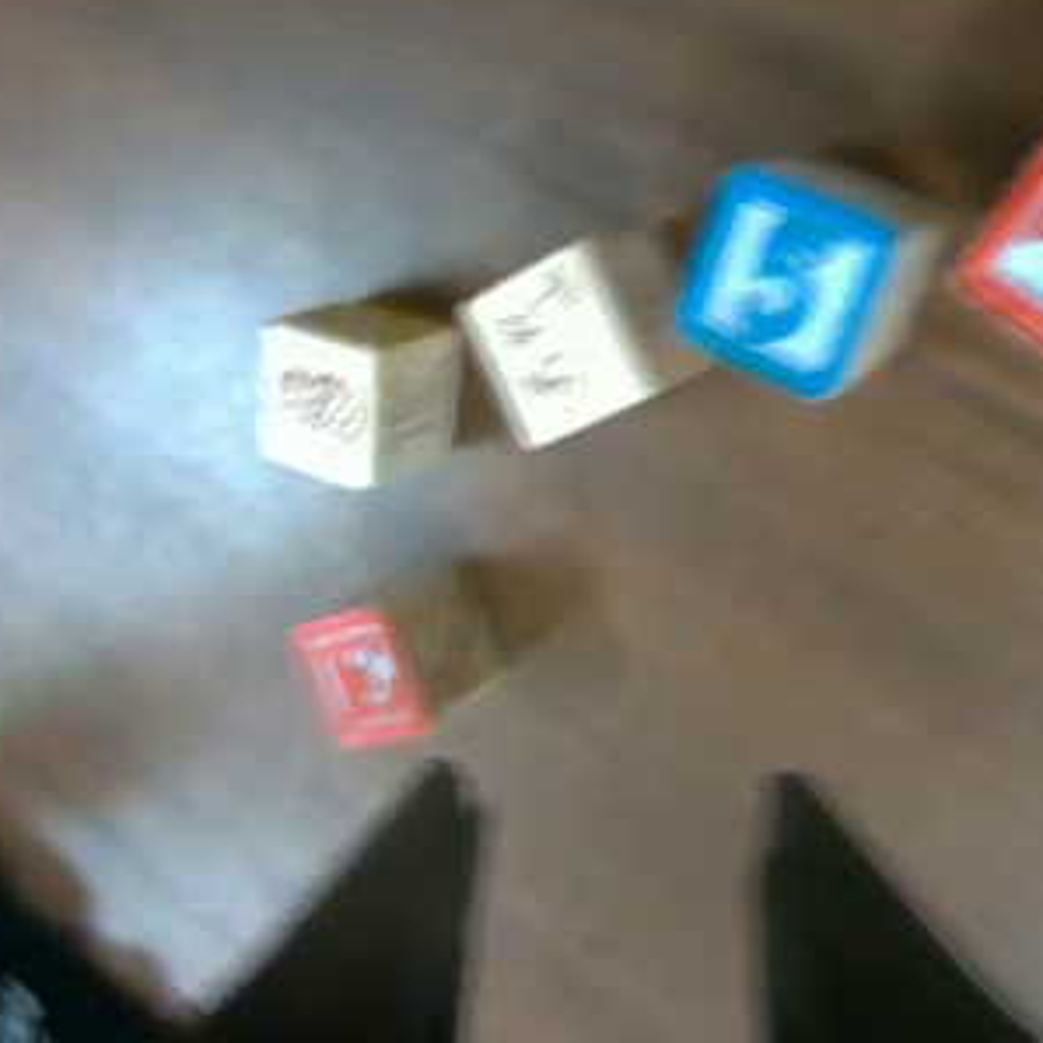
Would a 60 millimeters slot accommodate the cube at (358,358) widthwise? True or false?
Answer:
true
